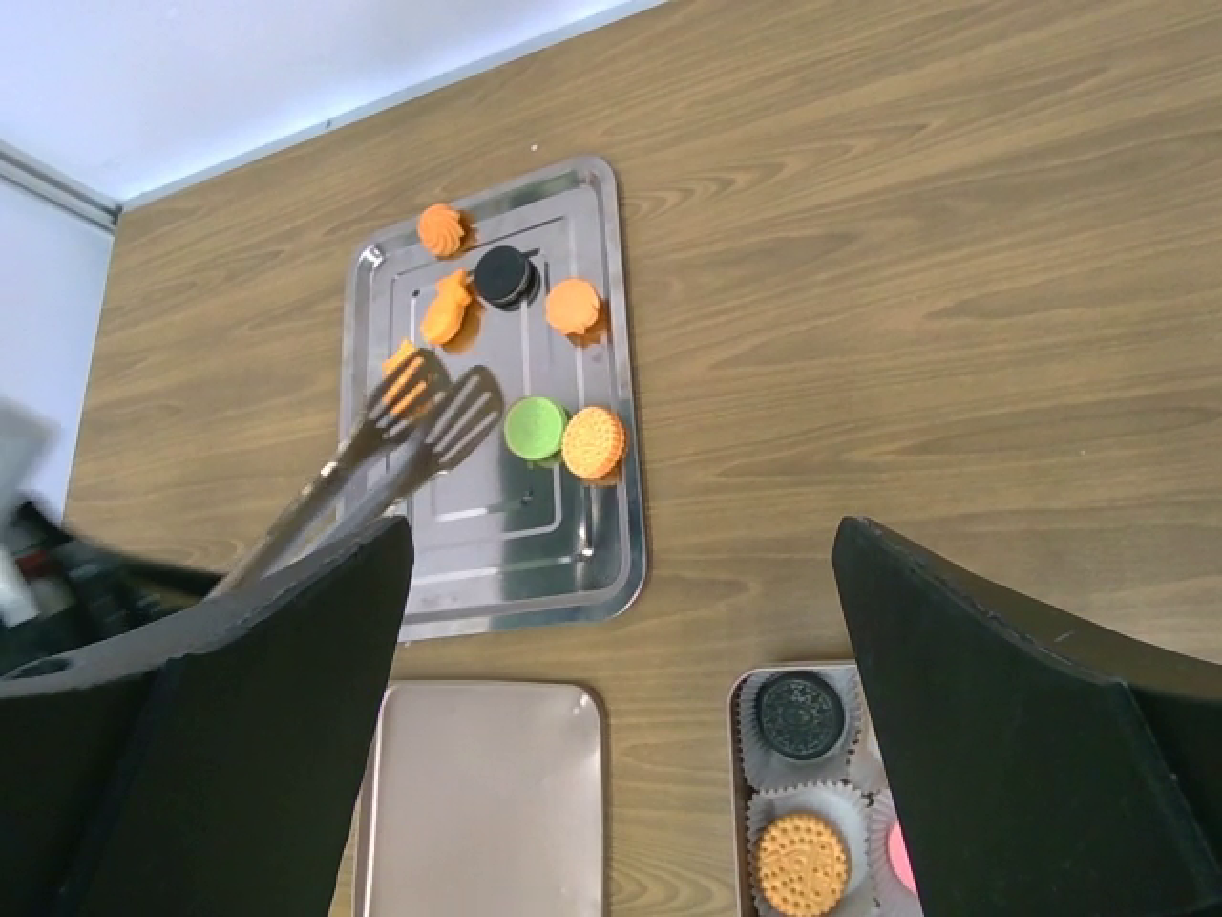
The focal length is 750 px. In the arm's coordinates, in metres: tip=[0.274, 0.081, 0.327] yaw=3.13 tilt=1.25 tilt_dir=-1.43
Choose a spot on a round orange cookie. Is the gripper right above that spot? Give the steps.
Round orange cookie: pixel (799, 854)
Where the gripper would land: (853, 655)
Gap right in the picture ≈ -0.035 m
Gap up in the picture ≈ -0.101 m
Picture right, in the arm's axes = (cos(yaw), sin(yaw)) = (cos(3.13), sin(3.13)) = (-1.000, 0.012)
Picture up, in the arm's axes = (-sin(yaw), cos(yaw)) = (-0.012, -1.000)
Move = gap right · picture right + gap up · picture up = -0.035 · (-1.000, 0.012) + (-0.101) · (-0.012, -1.000) = (0.036, 0.101) m
New position = tip + move = (0.274, 0.081) + (0.036, 0.101) = (0.310, 0.182) m
Distance to move = √(0.036² + 0.101²) = 0.107 m
Lined up (within 0.02 m)? 0.107 ≥ 0.02, so no
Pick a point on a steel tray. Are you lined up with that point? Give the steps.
Steel tray: pixel (524, 545)
Where the gripper would land: (853, 655)
Gap right in the picture ≈ -0.215 m
Gap up in the picture ≈ 0.084 m
Picture right, in the arm's axes = (cos(yaw), sin(yaw)) = (cos(3.13), sin(3.13)) = (-1.000, 0.012)
Picture up, in the arm's axes = (-sin(yaw), cos(yaw)) = (-0.012, -1.000)
Move = gap right · picture right + gap up · picture up = -0.215 · (-1.000, 0.012) + 0.084 · (-0.012, -1.000) = (0.214, -0.087) m
New position = tip + move = (0.274, 0.081) + (0.214, -0.087) = (0.488, -0.006) m
Distance to move = √(0.214² + (-0.087)²) = 0.231 m
Lined up (within 0.02 m)? 0.231 ≥ 0.02, so no
